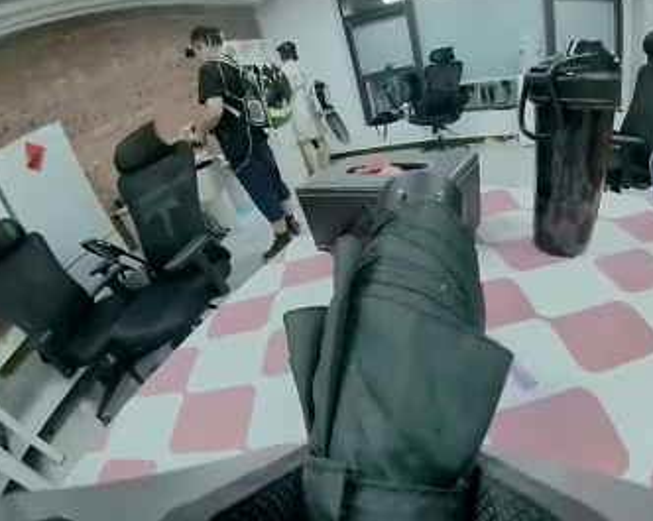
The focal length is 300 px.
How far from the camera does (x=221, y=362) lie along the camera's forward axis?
34.7 cm

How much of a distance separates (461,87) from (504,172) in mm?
1463

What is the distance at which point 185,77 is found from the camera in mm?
3130

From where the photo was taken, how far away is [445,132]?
374.6 centimetres

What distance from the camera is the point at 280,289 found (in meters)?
0.44

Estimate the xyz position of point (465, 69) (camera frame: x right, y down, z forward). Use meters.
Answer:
(1.724, -2.649, 3.454)

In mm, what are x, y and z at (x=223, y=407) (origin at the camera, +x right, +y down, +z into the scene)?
(-109, 144, 280)

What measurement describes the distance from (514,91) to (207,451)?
4.65 meters

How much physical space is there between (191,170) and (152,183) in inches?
8.20

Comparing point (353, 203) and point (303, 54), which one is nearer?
point (353, 203)

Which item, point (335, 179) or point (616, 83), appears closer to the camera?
point (616, 83)

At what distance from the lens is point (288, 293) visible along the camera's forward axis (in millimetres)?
416

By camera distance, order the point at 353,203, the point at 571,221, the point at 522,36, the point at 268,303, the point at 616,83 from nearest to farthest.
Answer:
the point at 616,83
the point at 571,221
the point at 353,203
the point at 268,303
the point at 522,36

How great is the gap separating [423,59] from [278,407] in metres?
4.61

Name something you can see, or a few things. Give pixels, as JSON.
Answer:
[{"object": "folded umbrella", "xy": [402, 313]}]

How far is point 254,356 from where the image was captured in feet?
1.08

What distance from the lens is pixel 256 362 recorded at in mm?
318

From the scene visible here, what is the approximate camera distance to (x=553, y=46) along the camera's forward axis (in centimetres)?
268.1
